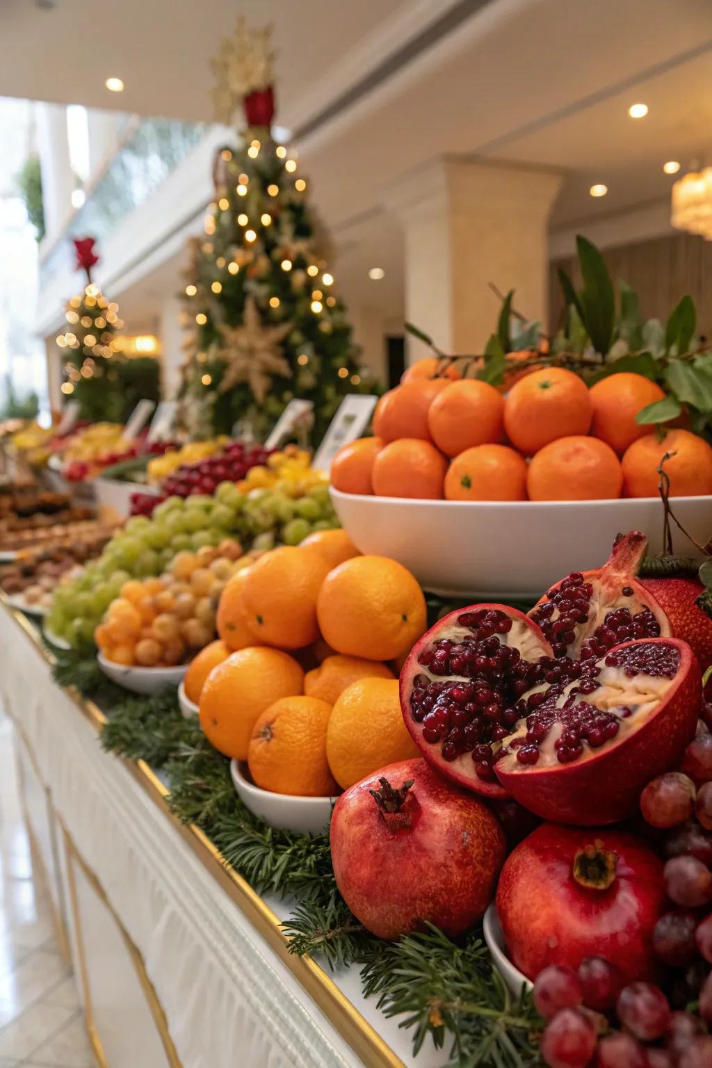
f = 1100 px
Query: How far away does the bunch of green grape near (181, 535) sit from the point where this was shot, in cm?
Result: Depth: 123.7 cm.
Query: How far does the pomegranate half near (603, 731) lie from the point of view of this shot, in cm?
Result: About 50.2 cm from the camera.
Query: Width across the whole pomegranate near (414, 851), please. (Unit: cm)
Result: It's about 9.1 cm across.
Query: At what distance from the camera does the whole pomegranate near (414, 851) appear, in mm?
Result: About 547 mm from the camera.
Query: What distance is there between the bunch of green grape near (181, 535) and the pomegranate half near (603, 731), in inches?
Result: Around 31.6 in, point to point.
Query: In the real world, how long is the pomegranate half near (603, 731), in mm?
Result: I'd guess 107 mm.
